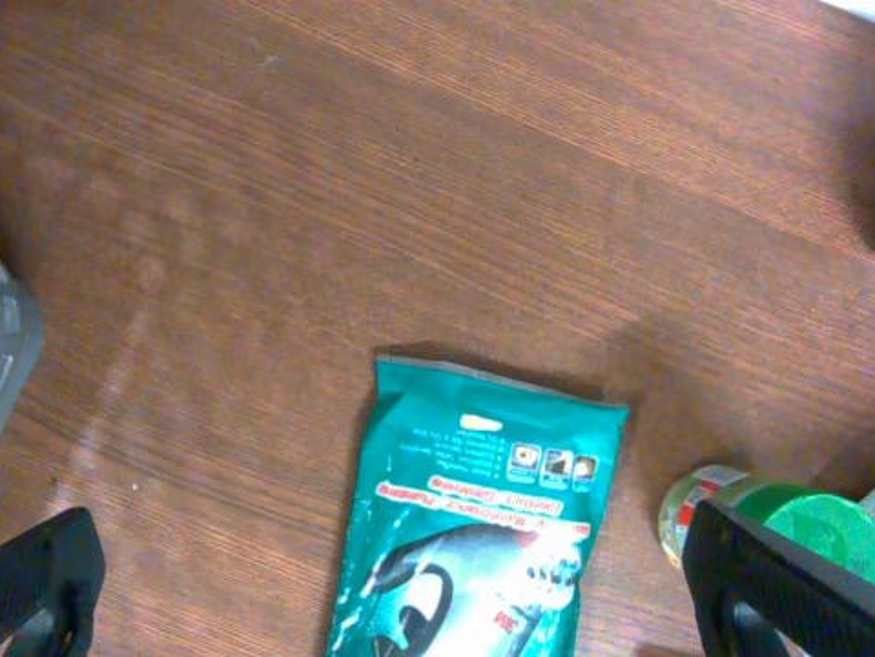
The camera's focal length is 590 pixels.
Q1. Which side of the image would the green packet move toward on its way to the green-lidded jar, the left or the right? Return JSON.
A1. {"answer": "right"}

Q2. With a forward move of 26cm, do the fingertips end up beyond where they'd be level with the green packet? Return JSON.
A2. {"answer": true}

